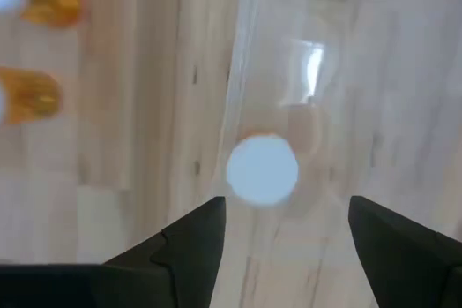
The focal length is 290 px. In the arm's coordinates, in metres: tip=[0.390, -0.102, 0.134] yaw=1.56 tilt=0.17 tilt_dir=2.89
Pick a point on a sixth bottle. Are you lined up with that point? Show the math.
Sixth bottle: pixel (263, 169)
Spot straight below the gripper: (273, 165)
Offset right in the picture ~ -0.006 m
Offset up in the picture ~ -0.003 m
Picture right, in the arm's axes = (cos(yaw), sin(yaw)) = (cos(1.56), sin(1.56)) = (0.011, 1.000)
Picture up, in the arm's axes = (-sin(yaw), cos(yaw)) = (-1.000, 0.011)
Move = offset right * picture right + offset up * picture up = -0.006 * (0.011, 1.000) + (-0.003) * (-1.000, 0.011) = (0.003, -0.006) m
Goal = tip + move = (0.390, -0.102) + (0.003, -0.006) = (0.393, -0.108) m
Distance to move = sqrt(0.003**2 + (-0.006)**2) = 0.007 m
Lined up (within 0.02 m)? 0.007 < 0.02, so yes
